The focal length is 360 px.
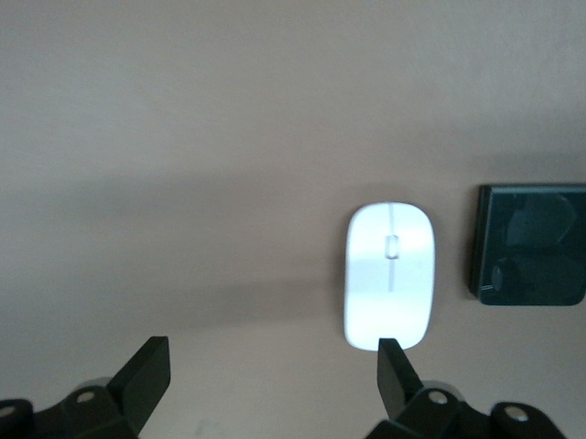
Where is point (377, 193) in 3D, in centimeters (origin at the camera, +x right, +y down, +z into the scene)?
(5.6, -2.1, 24.4)

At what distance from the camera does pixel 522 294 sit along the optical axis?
243 millimetres

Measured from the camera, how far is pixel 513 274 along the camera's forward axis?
9.43 inches

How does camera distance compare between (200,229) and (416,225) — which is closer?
(416,225)

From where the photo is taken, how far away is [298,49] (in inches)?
8.78

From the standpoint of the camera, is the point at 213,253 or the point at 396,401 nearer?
the point at 396,401

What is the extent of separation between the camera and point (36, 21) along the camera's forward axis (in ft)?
0.745

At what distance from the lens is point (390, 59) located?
222mm

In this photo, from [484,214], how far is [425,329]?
89 mm

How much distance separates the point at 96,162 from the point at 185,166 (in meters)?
0.064

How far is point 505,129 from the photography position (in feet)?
0.750

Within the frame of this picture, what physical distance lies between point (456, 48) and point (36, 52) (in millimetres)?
271

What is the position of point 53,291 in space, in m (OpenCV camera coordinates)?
(-0.192, 0.054, 0.279)

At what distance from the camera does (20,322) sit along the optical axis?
11.34 inches

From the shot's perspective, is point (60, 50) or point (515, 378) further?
point (515, 378)

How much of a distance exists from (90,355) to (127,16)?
25.9 cm

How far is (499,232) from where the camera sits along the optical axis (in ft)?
0.763

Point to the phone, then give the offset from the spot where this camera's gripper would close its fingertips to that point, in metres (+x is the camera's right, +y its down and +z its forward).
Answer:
[531, 243], offset (0.167, -0.049, 0.069)
